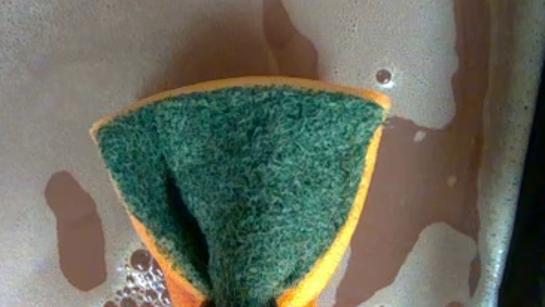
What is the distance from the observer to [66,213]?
0.400 feet

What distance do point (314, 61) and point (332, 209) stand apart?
43 millimetres

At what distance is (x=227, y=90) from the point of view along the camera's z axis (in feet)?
0.29

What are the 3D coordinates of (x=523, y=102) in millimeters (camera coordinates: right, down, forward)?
(63, -13, 125)

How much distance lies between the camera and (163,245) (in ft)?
0.29

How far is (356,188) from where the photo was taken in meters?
0.10

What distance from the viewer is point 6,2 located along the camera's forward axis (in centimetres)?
11.1

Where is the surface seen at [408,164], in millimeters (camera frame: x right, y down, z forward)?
(35, 3, 126)

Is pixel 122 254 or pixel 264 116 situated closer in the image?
pixel 264 116

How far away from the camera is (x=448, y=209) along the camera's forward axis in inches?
5.11

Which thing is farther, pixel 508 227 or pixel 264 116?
pixel 508 227

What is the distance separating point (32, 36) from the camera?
0.11 metres

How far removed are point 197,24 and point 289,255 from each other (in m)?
0.06

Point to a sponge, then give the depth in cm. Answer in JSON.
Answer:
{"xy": [243, 204], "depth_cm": 8.7}

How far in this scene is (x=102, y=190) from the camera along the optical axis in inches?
4.77

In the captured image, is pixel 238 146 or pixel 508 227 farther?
pixel 508 227

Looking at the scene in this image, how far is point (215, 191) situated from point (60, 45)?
0.06 m

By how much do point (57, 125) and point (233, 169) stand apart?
0.184 ft
